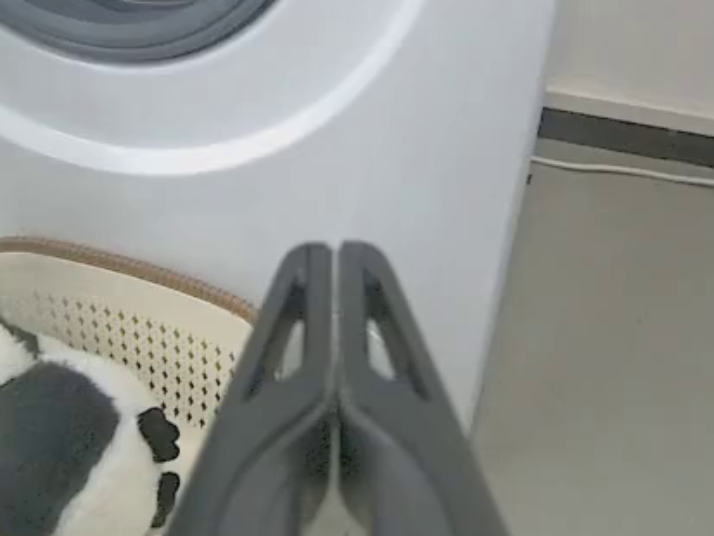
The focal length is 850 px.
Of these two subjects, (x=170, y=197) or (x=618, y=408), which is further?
(x=618, y=408)

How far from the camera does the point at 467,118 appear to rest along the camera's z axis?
1.639 feet

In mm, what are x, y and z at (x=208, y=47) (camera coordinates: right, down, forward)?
(-98, -145, 546)

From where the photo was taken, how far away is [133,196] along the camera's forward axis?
61.6 centimetres

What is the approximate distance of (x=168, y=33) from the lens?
0.54 meters

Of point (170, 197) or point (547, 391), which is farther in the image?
point (547, 391)

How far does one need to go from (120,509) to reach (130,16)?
331 mm

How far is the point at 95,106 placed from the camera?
1.947 ft

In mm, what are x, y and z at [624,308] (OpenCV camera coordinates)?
(272, 40, 886)

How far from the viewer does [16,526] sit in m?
0.55

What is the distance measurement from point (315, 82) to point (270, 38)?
0.04m

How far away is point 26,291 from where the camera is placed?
678 millimetres

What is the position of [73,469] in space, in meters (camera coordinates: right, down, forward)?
(-0.186, 0.131, 0.558)

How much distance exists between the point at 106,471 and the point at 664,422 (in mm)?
485

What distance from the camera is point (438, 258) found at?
57.2 centimetres

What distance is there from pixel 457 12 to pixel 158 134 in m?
0.24

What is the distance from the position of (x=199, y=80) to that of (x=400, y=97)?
0.14 m

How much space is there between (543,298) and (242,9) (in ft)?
1.63

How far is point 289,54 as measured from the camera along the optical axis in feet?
1.72

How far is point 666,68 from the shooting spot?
1.02 meters
